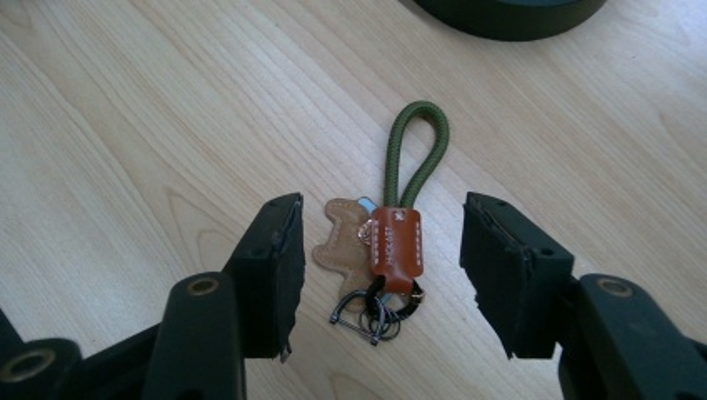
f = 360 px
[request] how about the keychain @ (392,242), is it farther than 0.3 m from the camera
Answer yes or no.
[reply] No
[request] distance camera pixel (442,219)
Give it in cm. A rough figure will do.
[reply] 19
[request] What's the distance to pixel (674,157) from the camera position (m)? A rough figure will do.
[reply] 0.20
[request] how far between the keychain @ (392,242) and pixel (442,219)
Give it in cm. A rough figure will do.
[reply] 4
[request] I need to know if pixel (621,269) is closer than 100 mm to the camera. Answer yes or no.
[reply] No
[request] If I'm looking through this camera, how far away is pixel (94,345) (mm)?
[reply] 178
